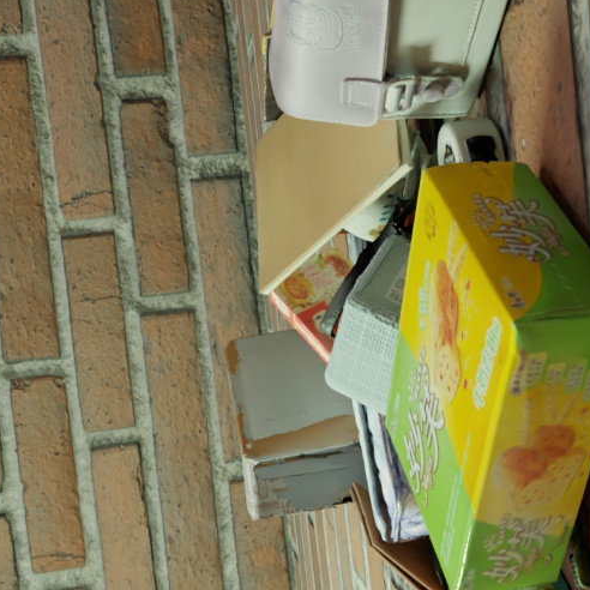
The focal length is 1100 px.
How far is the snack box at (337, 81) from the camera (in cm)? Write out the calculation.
Opposite edges: (263, 51), (414, 86)
True span across the view ~ 12.8 cm
Span in the image = sqrt((414 - 263)**2 + (86 - 51)**2) = 155 px
Distance = focal length * true span / span in the image = 1100 * 12.8 / 155 = 90.8 cm
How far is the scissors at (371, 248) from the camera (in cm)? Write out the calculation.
Opposite edges: (442, 120), (335, 335)
True span across the view ~ 19.0 cm
Span in the image = sqrt((442 - 335)**2 + (335 - 120)**2) = 240 px
Distance = focal length * true span / span in the image = 1100 * 19.0 / 240 = 87.1 cm
